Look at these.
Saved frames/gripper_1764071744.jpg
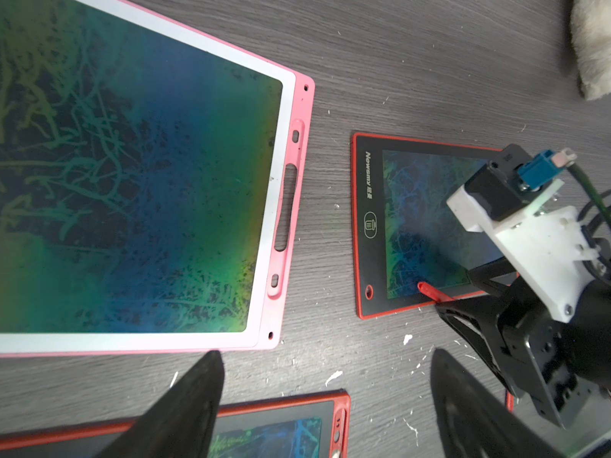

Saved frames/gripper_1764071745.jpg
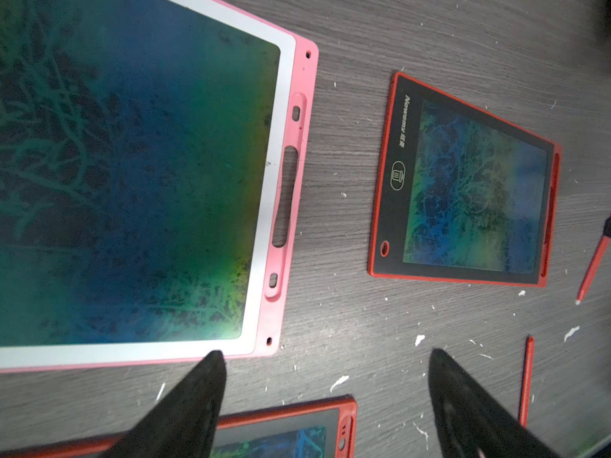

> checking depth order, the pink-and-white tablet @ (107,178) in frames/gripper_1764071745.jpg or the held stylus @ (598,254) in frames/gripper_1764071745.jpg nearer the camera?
the pink-and-white tablet
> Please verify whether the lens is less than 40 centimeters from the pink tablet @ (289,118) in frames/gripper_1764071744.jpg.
yes
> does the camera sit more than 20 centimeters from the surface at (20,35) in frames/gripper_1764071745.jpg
no
